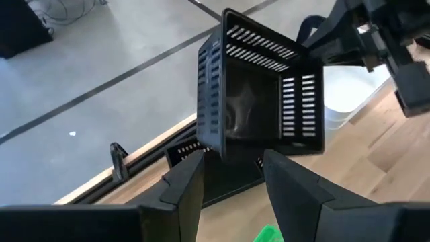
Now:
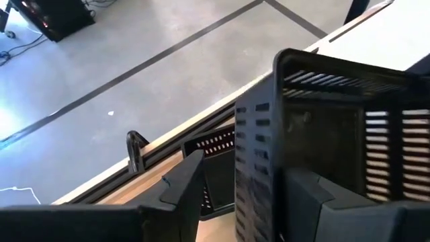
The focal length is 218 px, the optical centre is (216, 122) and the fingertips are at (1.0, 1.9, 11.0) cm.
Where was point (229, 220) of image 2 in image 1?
[208, 214]
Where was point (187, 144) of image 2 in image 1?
[170, 150]
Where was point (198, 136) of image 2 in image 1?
[180, 142]
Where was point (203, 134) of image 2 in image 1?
[184, 141]
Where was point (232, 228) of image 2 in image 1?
[212, 221]
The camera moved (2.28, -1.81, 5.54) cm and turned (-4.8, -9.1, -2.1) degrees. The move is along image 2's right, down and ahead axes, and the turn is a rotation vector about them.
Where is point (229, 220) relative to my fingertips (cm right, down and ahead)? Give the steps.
In image 1: (208, 214)
Lens distortion: small
Without the rotation = (208, 214) rotated by (4.8, 9.1, 2.1) degrees = (240, 194)
Parallax in y = 194 − 220 = -26 px
Pixels from centre = 194 − 122 = 72 px
Depth = (focal length × move down − pixels from centre × move ahead) / parallax = (218 × (-1.81) − 72 × 5.54) / (-26) = (-394.58 − 398.88) / (-26) = -793.46 / (-26) = 30.5 cm
Right of the camera = (x − centre x) × depth / focal length = (229 − 216) × 30.5 / 218 = 1.8 cm
Down from the camera = (y − centre y) × depth / focal length = (220 − 122) × 30.5 / 218 = 13.7 cm
From the fingertips = (right, down, depth) − fingertips = (1.8, 13.7, 30.5) − (1.0, 1.9, 11.0) = (0.8, 11.8, 19.5) cm
Is that point where the fingertips would close? no
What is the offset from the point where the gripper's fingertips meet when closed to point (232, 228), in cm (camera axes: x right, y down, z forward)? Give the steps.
In image 1: (212, 221)
Lens distortion: small
Without the rotation = (212, 221) rotated by (4.8, 9.1, 2.1) degrees = (243, 201)
Parallax in y = 201 − 228 = -27 px
Pixels from centre = 201 − 122 = 79 px
Depth = (focal length × move down − pixels from centre × move ahead) / parallax = (218 × (-1.81) − 79 × 5.54) / (-27) = (-394.58 − 437.66) / (-27) = -832.24 / (-27) = 30.8 cm
Right of the camera = (x − centre x) × depth / focal length = (232 − 216) × 30.8 / 218 = 2.3 cm
Down from the camera = (y − centre y) × depth / focal length = (228 − 122) × 30.8 / 218 = 15.0 cm
From the fingertips = (right, down, depth) − fingertips = (2.3, 15.0, 30.8) − (1.0, 1.9, 11.0) = (1.3, 13.1, 19.8) cm
Is that point where the fingertips would close? no
